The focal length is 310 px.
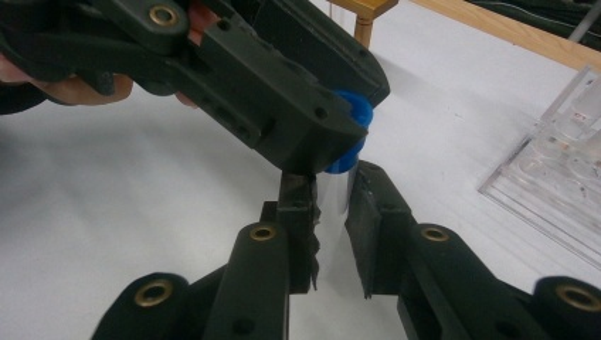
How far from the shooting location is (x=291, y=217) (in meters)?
0.074

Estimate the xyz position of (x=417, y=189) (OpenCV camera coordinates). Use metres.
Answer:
(0.088, 0.015, 0.232)

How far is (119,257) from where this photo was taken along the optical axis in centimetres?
20.1

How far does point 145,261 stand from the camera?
0.653ft

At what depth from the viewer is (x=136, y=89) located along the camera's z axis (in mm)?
301

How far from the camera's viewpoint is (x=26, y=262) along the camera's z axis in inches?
7.80

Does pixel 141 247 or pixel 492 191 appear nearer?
pixel 141 247

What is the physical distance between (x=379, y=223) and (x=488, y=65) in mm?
328

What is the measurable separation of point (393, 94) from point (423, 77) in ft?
0.142

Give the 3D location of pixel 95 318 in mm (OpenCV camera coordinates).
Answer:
(-119, 87, 179)

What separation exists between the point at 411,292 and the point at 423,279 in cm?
1.4

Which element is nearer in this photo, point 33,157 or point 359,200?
point 359,200

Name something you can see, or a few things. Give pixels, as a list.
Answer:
- cap [357, 112]

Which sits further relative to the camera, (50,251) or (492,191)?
(492,191)

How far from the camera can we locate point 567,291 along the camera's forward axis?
57 mm

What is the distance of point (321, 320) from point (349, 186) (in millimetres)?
121

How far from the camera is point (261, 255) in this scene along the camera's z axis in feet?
0.206

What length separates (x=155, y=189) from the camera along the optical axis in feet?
0.762
